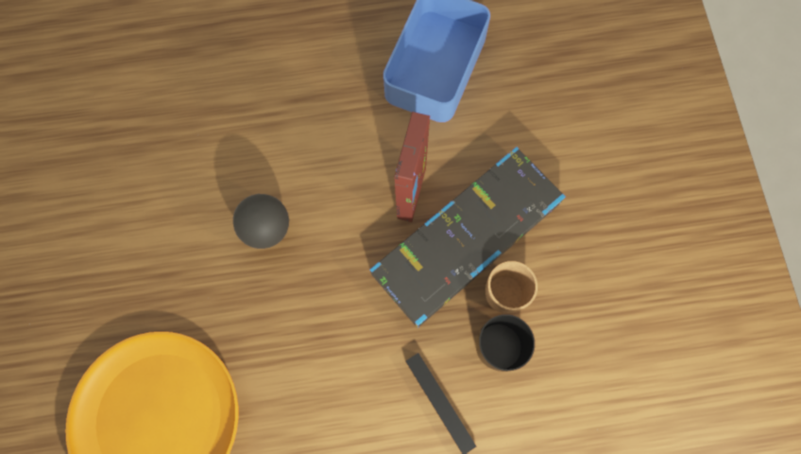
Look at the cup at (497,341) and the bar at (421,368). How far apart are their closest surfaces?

1.9 inches.

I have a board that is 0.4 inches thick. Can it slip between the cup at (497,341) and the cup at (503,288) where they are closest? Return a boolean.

False

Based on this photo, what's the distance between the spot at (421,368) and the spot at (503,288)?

4.7 inches.

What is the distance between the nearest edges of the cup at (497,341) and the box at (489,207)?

1.7 inches.

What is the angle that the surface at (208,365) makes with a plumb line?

68 degrees.

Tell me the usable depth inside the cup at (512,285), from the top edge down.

2.0 inches.

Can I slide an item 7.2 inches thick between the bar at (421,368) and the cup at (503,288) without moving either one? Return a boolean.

False

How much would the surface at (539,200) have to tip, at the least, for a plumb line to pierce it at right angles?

0 degrees.

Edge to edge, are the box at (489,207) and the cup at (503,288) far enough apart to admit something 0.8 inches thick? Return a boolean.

False

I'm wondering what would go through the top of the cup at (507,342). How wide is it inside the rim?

1.9 inches.

